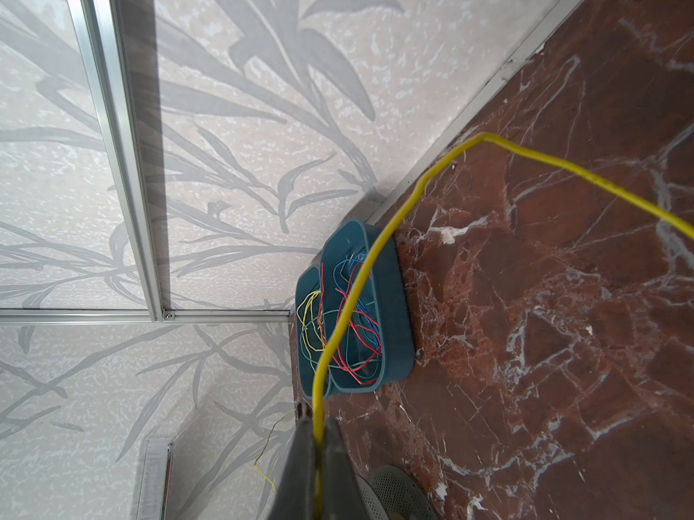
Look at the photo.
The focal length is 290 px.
Which has the lower depth value, the spot at column 66, row 261 or the spot at column 276, row 414?
spot at column 66, row 261
which of the spot at column 132, row 134 and the spot at column 439, row 146 does the camera see from farther away
spot at column 439, row 146
How much distance separates the camera from the spot at column 480, row 345 in millimeters?
340
Find the distance between the spot at column 163, row 98 and the camera. I need it in millimeters.
313
Please report the distance between the lens and the spot at column 615, row 173. I need it in millimeters.
252
